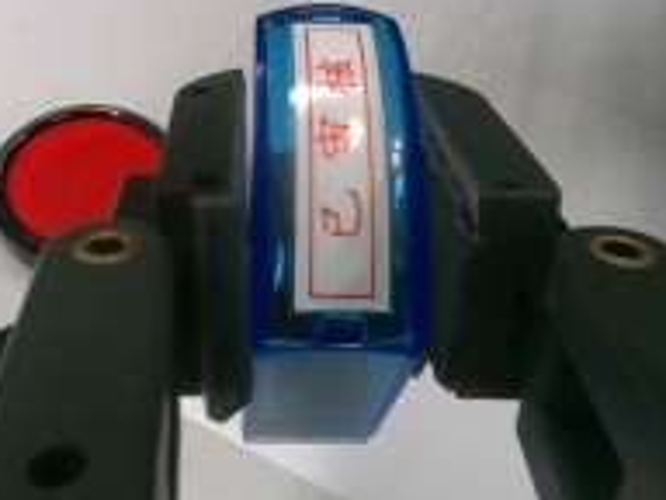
(1) Point (567, 199) — depth, in inches?
Solution: 12.0 inches
(2) Report the depth value at point (549, 331). (in inches)
Solution: 3.3 inches
(3) How far off is point (591, 5) from whoever took this picture, in inches?
Solution: 14.7 inches
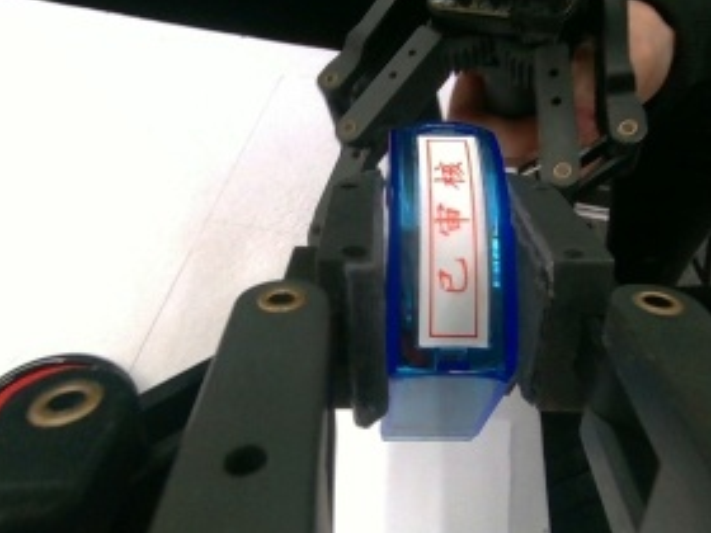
(4) Point (531, 69) — depth, in inches?
Solution: 6.8 inches
(5) Report the depth value at point (598, 331). (in inches)
Solution: 3.2 inches
(6) How far off is point (549, 333) from whoever took this picture, in inches?
Solution: 3.4 inches
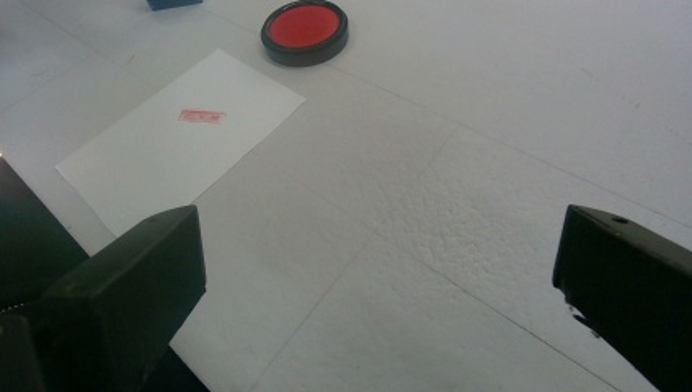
(7) Point (17, 154) — depth, in inches?
Solution: 10.0 inches
(8) Report the depth value at point (500, 366). (in inches)
Solution: 6.0 inches
(9) How far off is point (534, 296) from whoever took this picture, in inches?
Solution: 6.5 inches
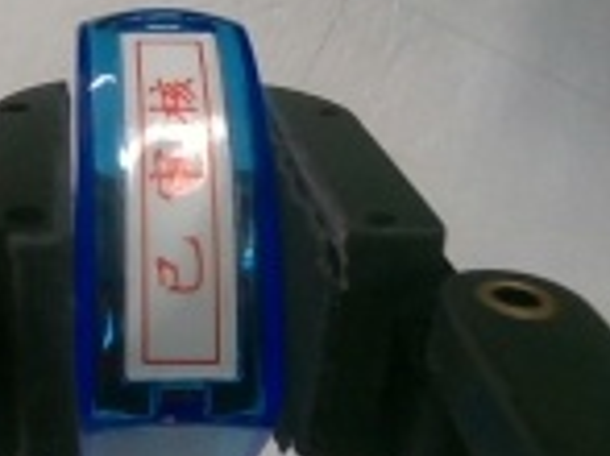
(10) Point (109, 325) — depth, in inches?
Solution: 3.7 inches
(11) Report the depth value at point (483, 383). (in inches)
Solution: 2.9 inches
(12) How far off is point (126, 441) from whoever took this picture, in inches?
Solution: 3.8 inches
